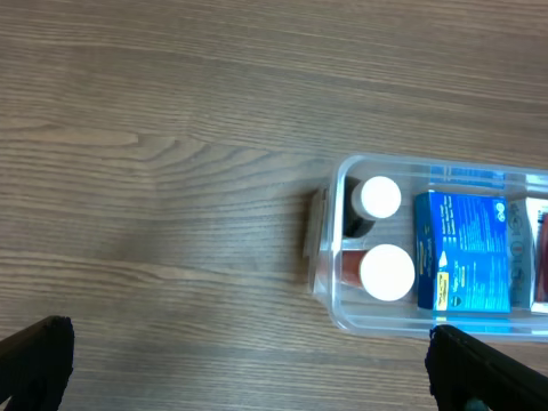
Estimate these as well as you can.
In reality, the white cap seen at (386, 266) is 3.3 centimeters wide.
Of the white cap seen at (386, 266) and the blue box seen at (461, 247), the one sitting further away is the blue box.
